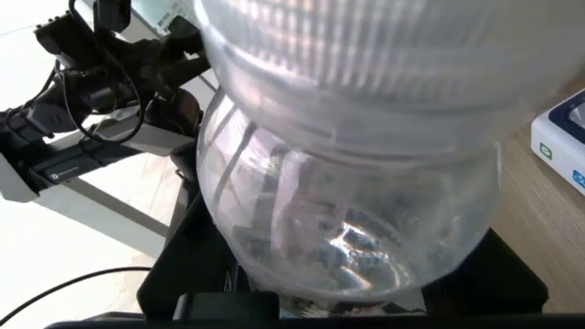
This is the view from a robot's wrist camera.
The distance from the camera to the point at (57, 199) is 155 centimeters.
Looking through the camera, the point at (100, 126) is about 43 centimeters away.
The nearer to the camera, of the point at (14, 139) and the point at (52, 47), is the point at (52, 47).
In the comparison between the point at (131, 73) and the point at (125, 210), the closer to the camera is the point at (131, 73).
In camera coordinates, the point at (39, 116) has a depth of 40 centimeters.
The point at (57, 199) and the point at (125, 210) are 33 centimeters apart.
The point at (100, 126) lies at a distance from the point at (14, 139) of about 13 centimeters.
